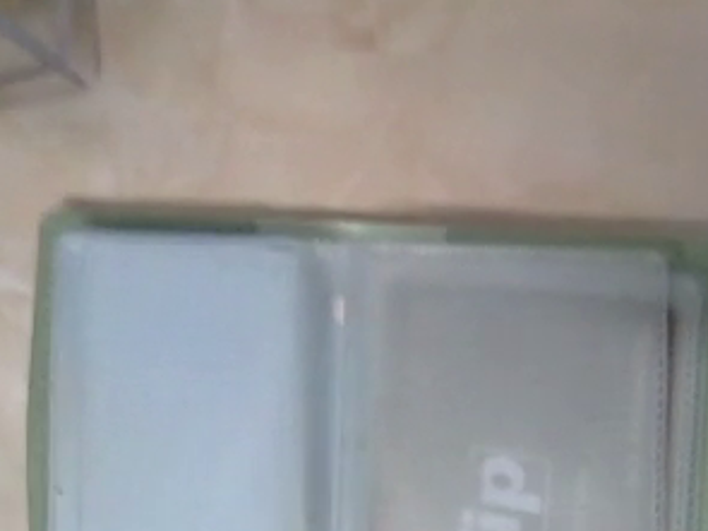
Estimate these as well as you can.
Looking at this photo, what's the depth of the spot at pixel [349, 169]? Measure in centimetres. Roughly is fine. 18 centimetres
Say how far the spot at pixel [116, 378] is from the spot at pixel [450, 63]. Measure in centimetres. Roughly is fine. 10 centimetres
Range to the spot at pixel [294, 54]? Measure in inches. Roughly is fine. 8 inches
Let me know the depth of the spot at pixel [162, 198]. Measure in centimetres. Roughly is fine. 21 centimetres
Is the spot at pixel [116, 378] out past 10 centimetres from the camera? Yep
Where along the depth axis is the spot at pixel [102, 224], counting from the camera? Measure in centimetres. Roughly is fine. 22 centimetres
